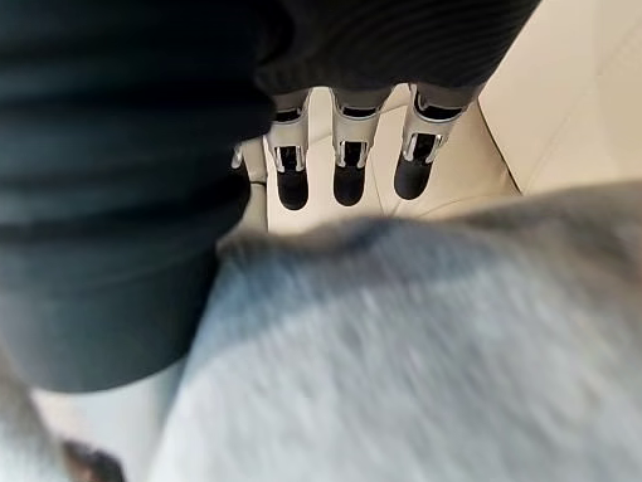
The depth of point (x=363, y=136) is 172 mm.
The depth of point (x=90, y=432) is 64 mm.
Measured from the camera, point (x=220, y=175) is 50 mm away.
